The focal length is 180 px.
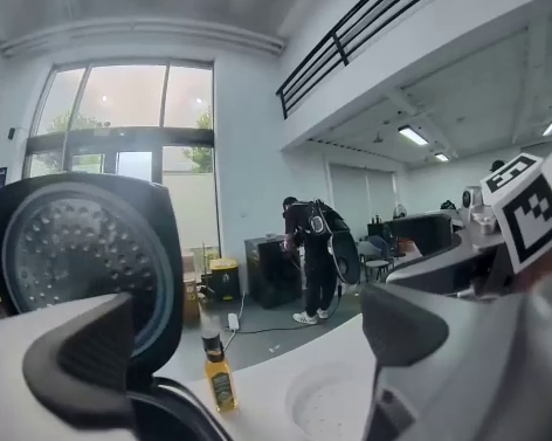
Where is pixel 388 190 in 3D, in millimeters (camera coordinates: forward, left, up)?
(5029, -3491, 868)

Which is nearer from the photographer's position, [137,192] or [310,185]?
[137,192]

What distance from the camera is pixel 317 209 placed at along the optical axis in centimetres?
157.4

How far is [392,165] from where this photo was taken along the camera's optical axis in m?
5.01

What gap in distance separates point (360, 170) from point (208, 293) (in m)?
4.42

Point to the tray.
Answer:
[336,413]

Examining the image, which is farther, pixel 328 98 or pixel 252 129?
pixel 252 129

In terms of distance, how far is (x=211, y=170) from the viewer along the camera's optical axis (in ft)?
9.14

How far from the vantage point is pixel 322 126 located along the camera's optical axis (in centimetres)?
234.4

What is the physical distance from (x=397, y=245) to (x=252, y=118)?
4.90 m

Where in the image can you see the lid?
(83,257)

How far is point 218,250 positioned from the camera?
280.6cm

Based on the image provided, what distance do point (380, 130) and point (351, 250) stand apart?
2.74 meters

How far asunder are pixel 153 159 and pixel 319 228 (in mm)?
2649

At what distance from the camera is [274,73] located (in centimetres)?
304.5

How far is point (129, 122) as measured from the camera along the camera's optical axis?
203.8cm

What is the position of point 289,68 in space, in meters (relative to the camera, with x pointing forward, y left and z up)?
(2.756, -0.352, 2.945)

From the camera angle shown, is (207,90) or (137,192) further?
(207,90)

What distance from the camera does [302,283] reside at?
2.36 m
